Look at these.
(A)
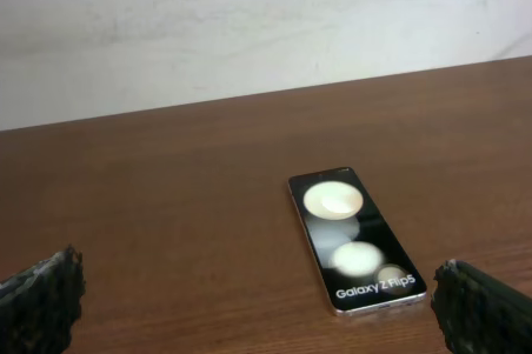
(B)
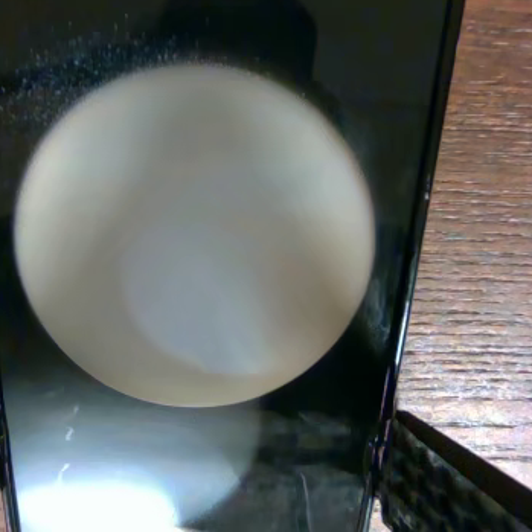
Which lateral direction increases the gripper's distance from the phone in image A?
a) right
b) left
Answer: b)
